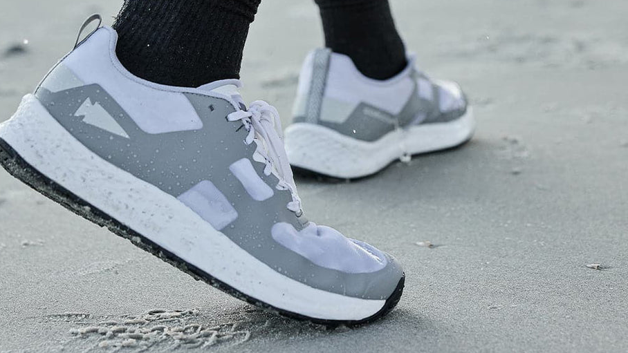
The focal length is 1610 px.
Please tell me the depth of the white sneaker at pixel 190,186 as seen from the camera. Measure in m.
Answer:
Relative to the camera, the white sneaker at pixel 190,186 sits at a depth of 1.097 metres.
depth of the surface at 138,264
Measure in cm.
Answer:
The surface at 138,264 has a depth from the camera of 122.2 centimetres.
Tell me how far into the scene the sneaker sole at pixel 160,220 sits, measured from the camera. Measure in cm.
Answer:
The camera sees the sneaker sole at pixel 160,220 at a depth of 108.4 centimetres.
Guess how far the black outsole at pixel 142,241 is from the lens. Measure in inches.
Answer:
The camera sees the black outsole at pixel 142,241 at a depth of 42.7 inches.
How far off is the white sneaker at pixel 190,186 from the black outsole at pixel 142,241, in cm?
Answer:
The distance separating the black outsole at pixel 142,241 and the white sneaker at pixel 190,186 is roughly 4.9 centimetres.
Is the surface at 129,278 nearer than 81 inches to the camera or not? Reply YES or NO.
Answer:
YES
